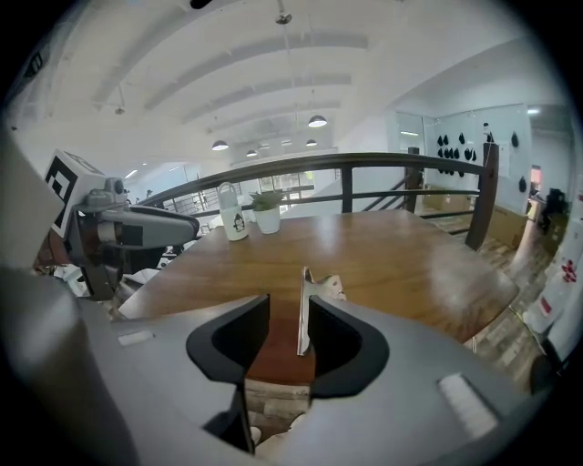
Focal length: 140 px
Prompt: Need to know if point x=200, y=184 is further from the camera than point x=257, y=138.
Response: no

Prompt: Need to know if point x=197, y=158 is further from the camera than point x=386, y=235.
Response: yes

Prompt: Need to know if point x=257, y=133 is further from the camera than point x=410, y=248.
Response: yes

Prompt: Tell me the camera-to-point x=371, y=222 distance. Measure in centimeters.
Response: about 48.4 cm

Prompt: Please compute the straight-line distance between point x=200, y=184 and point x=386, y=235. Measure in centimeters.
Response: about 99.1 cm

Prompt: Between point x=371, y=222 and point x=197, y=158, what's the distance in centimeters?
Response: about 624.7 cm

